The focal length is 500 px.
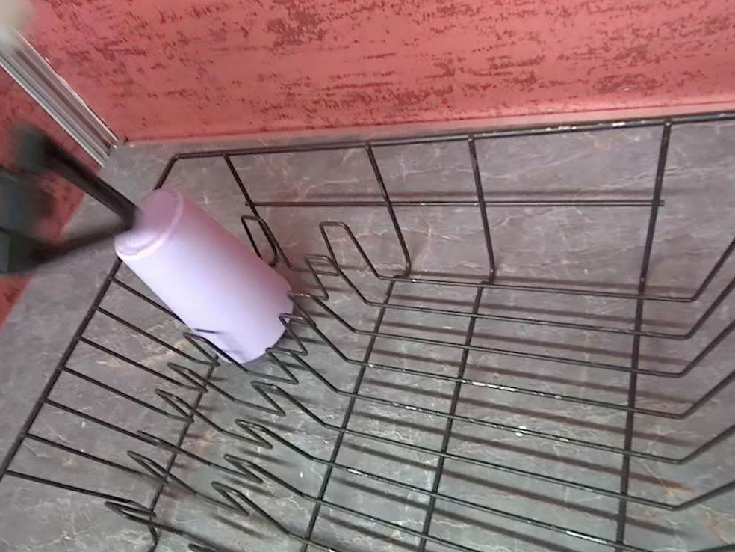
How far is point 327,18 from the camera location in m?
0.513

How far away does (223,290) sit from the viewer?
38.4 centimetres

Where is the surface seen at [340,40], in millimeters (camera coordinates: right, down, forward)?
(-27, -218, 530)

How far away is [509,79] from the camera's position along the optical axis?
501mm

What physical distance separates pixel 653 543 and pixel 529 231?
0.771 ft

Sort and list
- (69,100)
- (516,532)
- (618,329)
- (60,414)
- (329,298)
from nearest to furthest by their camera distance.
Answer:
(516,532), (618,329), (329,298), (60,414), (69,100)

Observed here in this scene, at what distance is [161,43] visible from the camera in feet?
2.025

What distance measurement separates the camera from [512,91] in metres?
0.510

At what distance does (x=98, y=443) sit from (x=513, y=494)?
0.393m

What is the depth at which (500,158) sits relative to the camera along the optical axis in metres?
0.485

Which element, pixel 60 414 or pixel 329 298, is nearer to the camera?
pixel 329 298

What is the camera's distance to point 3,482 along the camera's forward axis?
1.631 ft

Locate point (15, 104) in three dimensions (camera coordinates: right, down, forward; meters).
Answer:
(-0.487, -0.218, 0.718)

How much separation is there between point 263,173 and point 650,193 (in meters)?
0.407

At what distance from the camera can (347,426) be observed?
391 mm

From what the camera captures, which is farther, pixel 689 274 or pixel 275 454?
pixel 275 454

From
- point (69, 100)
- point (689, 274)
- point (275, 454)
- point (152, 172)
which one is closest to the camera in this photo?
point (689, 274)

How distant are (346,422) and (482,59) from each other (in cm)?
33.6

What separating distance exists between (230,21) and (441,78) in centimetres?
23.0

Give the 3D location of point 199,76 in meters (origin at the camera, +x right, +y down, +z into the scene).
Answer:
(-0.207, -0.225, 0.644)

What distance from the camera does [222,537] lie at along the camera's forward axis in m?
0.380

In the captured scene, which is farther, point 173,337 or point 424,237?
point 173,337

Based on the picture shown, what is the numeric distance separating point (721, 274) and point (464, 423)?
0.670 ft
